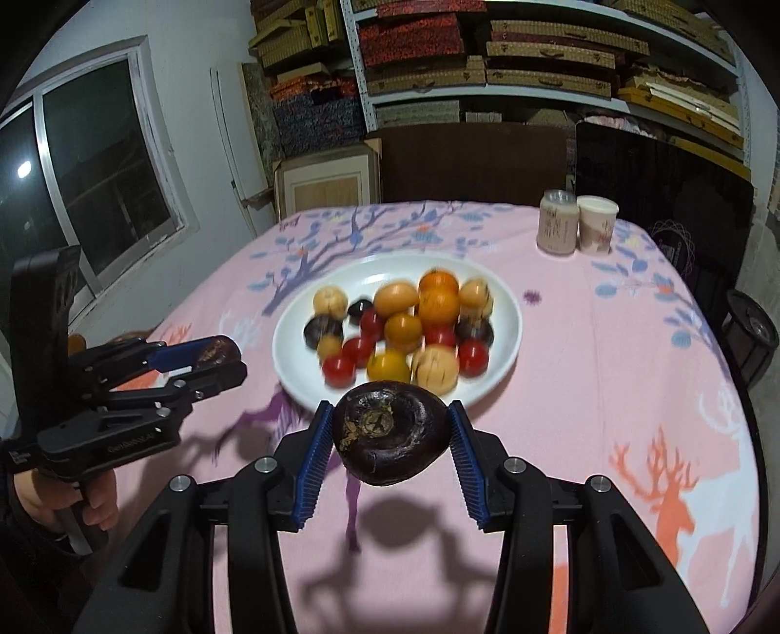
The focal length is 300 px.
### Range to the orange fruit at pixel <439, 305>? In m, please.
0.289 m.

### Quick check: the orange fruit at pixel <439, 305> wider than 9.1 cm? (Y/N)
N.

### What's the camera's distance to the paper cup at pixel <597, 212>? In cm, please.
34.4 cm.

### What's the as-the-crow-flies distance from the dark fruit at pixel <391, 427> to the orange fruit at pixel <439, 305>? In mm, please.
198 mm.

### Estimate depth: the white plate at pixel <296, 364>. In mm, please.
293 mm.

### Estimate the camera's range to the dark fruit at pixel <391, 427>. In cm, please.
10.6 cm.

